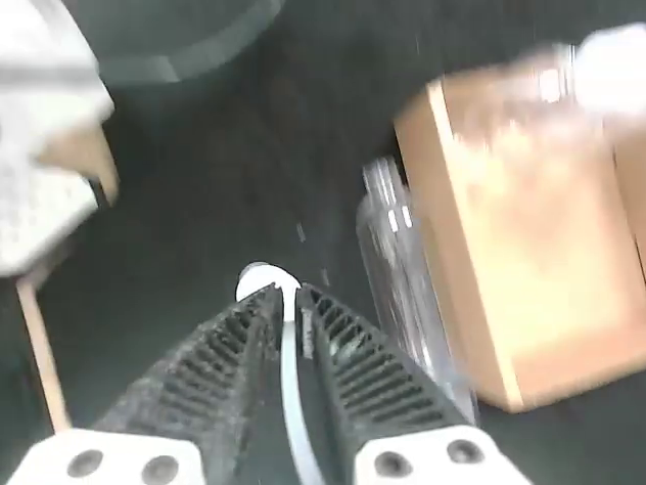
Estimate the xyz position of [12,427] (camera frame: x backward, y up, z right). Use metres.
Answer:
(-0.225, -0.090, -0.152)

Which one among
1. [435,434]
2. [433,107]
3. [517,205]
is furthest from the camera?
[517,205]

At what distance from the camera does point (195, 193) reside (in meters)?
0.254

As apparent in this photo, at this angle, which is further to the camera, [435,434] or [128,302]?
[128,302]

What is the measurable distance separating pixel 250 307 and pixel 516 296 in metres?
0.224

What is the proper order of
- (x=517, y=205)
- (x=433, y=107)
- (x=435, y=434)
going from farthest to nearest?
(x=517, y=205) > (x=433, y=107) > (x=435, y=434)

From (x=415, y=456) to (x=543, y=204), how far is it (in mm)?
269

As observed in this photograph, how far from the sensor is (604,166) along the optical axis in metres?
0.315

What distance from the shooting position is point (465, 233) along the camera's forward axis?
23.1cm

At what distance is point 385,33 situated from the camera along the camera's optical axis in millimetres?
287

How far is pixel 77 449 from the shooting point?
75 mm

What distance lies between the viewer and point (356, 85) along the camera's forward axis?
28.0 centimetres

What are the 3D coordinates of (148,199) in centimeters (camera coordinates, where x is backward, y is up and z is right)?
(-24.8, 2.3, -9.3)

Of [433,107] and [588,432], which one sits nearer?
[433,107]

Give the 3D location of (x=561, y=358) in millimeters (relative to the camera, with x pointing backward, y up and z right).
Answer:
(-277, -68, 140)

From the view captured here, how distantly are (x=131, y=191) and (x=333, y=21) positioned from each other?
6.10 inches

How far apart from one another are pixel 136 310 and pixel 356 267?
0.402ft

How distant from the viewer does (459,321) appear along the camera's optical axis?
10.08 inches

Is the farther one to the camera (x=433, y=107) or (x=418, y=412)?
(x=433, y=107)

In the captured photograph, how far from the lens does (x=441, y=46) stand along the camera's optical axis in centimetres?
29.6

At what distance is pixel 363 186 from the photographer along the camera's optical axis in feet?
0.908

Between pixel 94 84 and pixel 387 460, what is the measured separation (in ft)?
0.800

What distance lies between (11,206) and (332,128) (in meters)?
0.174
